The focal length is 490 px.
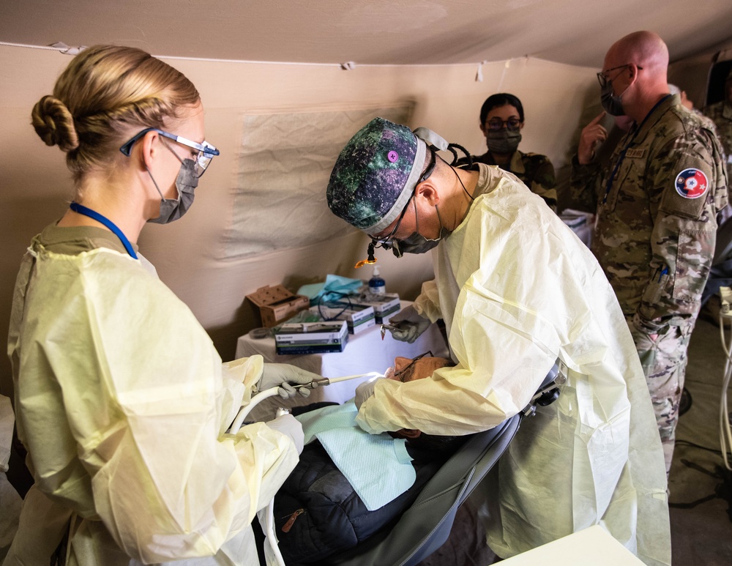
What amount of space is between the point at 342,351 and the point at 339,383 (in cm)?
13

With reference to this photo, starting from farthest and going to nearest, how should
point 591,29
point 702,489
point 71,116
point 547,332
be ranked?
point 591,29
point 702,489
point 547,332
point 71,116

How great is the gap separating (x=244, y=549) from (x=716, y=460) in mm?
2516

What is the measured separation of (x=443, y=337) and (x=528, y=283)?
1.45 meters

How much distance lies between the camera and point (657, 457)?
4.81ft

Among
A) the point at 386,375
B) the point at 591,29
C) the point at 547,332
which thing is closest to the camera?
the point at 547,332

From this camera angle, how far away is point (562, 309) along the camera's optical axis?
1238 mm

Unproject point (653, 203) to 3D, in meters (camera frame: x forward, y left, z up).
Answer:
(2.07, -1.22, 0.34)

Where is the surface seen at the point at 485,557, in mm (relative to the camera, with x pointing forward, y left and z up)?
(1946, -475, -1090)

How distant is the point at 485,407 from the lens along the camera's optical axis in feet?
3.76

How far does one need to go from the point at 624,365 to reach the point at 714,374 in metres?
2.57

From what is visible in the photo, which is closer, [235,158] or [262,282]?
[235,158]

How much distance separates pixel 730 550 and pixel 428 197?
1.91 metres

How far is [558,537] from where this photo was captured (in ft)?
4.66

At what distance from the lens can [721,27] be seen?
11.4 ft

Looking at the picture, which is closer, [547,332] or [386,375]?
[547,332]

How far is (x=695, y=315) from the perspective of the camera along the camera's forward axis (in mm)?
2041

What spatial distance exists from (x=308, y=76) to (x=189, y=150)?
3.16 feet

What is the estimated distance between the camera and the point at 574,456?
53.2 inches

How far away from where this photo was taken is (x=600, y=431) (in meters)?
1.34

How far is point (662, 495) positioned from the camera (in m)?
1.45

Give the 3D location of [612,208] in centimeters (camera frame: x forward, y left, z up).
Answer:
(229, -115, 35)

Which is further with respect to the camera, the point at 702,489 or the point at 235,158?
the point at 702,489
